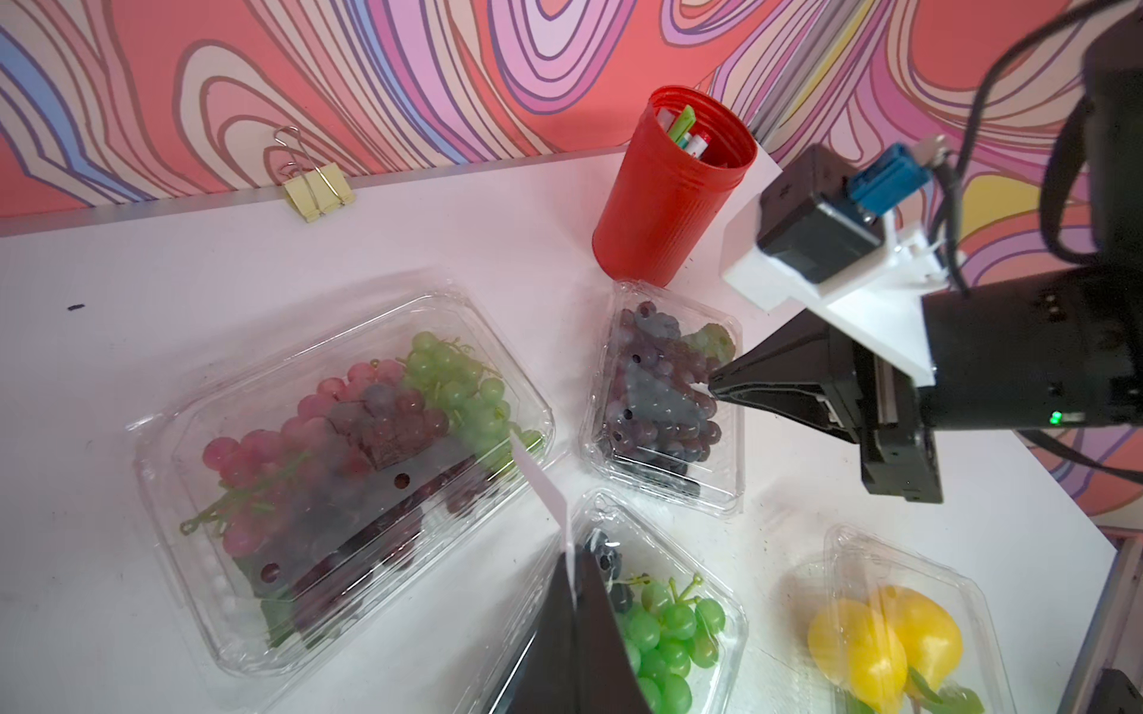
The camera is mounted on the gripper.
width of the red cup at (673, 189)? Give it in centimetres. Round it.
10 centimetres
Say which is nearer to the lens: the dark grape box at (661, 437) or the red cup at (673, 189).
the dark grape box
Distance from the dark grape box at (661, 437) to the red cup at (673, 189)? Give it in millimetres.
201 millimetres
